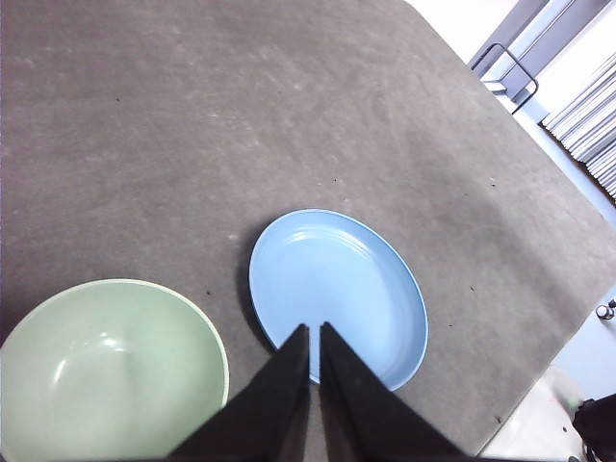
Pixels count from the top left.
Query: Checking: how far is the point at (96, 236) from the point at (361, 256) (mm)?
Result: 271 mm
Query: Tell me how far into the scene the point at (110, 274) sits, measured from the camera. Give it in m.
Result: 0.364 m
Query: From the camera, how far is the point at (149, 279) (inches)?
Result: 14.8 in
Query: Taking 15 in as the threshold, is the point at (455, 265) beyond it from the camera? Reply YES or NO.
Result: YES
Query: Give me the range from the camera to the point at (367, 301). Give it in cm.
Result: 46.6 cm
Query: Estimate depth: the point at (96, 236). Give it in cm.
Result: 37.6 cm
